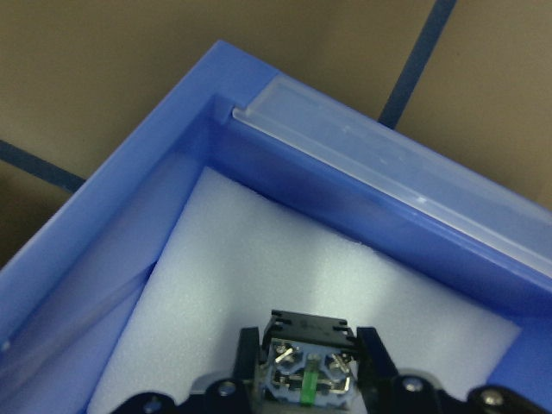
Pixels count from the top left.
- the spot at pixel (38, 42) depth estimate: 20.9 cm
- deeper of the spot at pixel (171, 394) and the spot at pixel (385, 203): the spot at pixel (171, 394)
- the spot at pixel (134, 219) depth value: 12.7 cm
